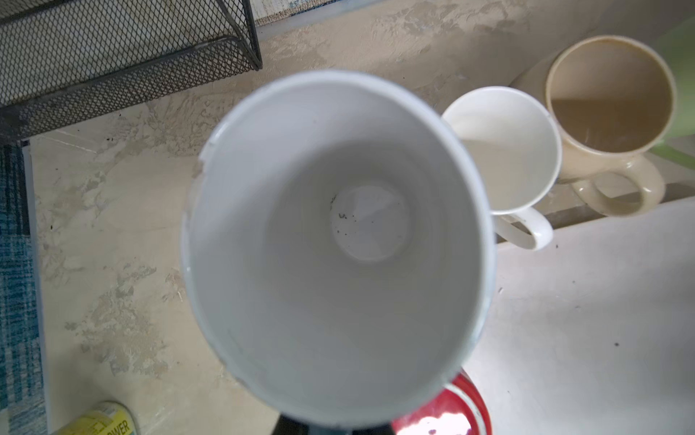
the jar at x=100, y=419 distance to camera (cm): 26.3
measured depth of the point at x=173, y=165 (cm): 28.4
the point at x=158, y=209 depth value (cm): 28.5
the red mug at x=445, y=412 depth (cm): 16.4
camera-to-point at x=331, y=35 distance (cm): 26.3
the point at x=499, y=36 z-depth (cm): 24.3
